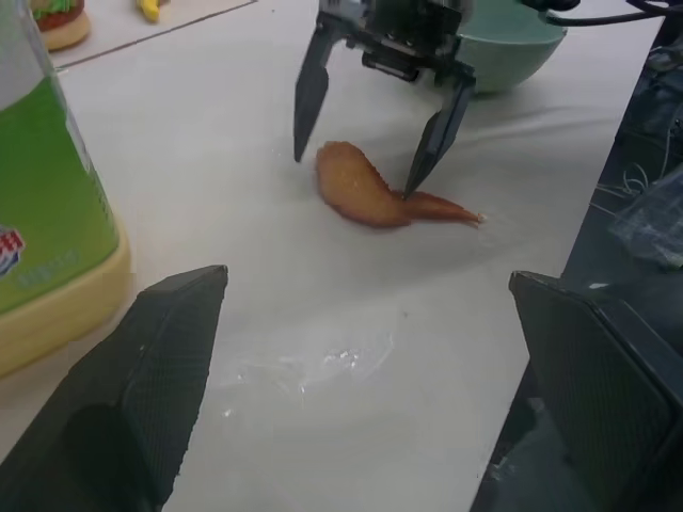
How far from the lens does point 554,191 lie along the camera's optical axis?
282mm

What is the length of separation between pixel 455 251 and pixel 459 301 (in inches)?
1.38

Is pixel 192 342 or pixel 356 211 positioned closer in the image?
pixel 192 342

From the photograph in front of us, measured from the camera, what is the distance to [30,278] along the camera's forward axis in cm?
13.7

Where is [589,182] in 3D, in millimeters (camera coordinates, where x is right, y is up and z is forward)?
(175, 53, 291)

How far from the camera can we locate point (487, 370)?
19.1 cm

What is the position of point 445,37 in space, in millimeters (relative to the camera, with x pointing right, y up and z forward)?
(57, 120, 227)

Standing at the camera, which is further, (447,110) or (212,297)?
(447,110)

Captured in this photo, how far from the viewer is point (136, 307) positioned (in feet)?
0.24

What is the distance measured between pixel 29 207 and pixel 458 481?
175mm

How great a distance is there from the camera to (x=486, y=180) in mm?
283

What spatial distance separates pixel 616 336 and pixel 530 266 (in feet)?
0.59

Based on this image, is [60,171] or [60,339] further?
[60,339]

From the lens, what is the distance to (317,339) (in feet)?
0.65

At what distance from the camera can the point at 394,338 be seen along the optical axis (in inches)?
7.85

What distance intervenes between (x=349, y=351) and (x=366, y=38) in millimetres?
172

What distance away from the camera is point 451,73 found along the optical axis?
0.775 ft
